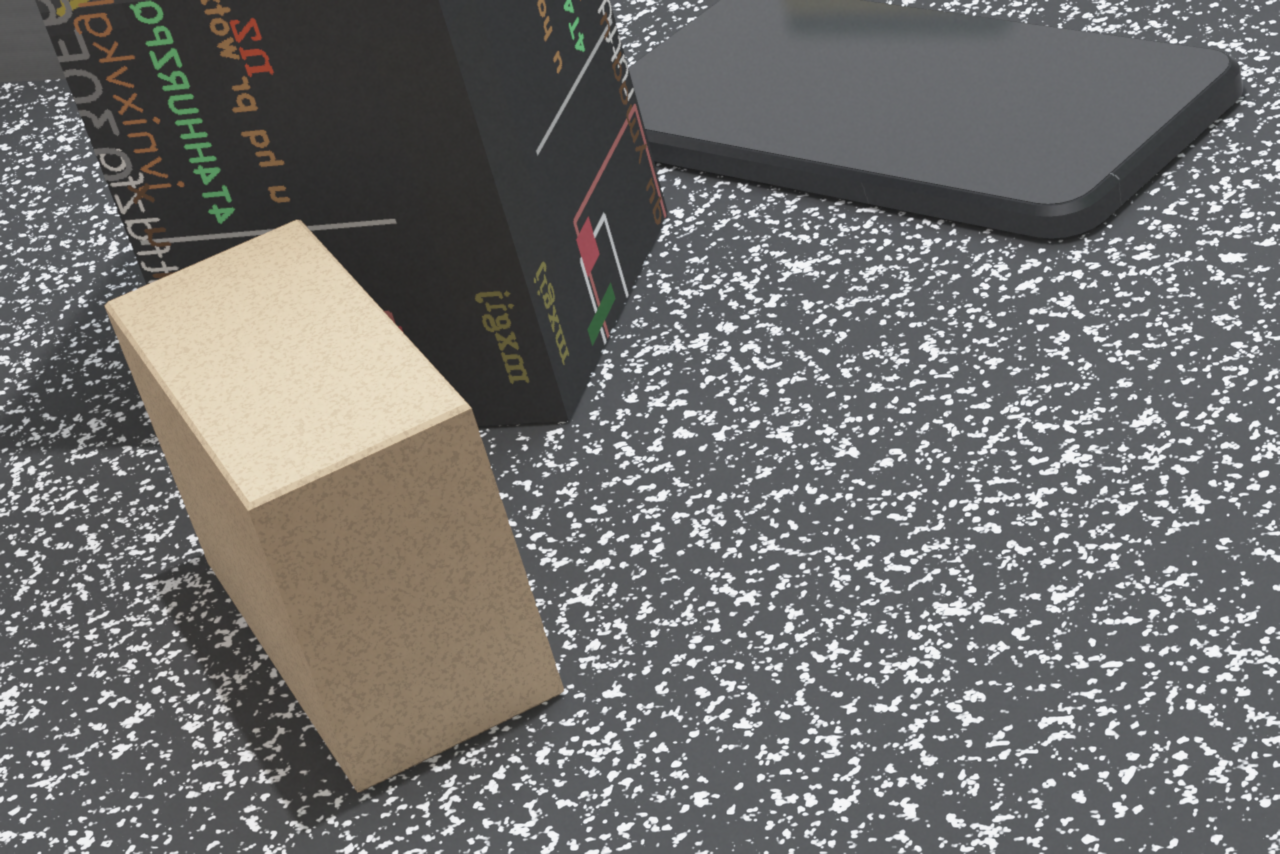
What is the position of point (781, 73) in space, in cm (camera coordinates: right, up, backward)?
(3.1, 7.9, -64.1)

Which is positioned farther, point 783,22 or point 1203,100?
point 783,22

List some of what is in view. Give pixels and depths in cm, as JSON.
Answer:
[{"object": "phone", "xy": [928, 109], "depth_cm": 61.0}]

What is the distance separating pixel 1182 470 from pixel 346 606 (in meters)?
0.15

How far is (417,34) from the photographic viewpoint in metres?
0.51

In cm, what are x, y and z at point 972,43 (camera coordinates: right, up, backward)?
(7.3, 8.4, -63.0)

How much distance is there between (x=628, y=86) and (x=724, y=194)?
0.118 feet

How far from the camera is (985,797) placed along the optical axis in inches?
17.23

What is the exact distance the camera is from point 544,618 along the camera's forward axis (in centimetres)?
50.5

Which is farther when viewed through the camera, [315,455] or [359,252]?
[359,252]

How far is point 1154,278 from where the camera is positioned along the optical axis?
54.8 cm

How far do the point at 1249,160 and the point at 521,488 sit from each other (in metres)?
0.16

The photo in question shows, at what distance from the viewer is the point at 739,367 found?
558 millimetres

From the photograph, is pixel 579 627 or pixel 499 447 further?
pixel 499 447

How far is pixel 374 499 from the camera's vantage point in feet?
1.49

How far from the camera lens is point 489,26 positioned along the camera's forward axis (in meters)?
0.53

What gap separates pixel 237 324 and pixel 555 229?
0.271 feet

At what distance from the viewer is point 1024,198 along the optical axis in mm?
569
